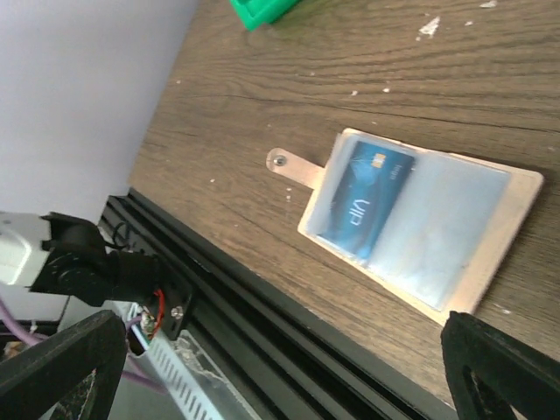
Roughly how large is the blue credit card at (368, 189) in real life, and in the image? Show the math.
True size ≈ 8.6 cm
Opposite edges: (343, 250), (387, 148)
Apparent size = √((387 − 343)² + (250 − 148)²) = 111 px
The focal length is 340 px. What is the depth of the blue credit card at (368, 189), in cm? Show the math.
Depth = focal length × true size ÷ apparent size = 340 × 8.6 ÷ 111 = 26.3 cm
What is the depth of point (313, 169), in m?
0.319
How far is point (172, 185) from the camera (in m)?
0.513
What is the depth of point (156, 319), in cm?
42.4
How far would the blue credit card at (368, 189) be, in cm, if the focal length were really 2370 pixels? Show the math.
Depth = focal length × true size ÷ apparent size = 2370 × 8.6 ÷ 111 = 183.6 cm
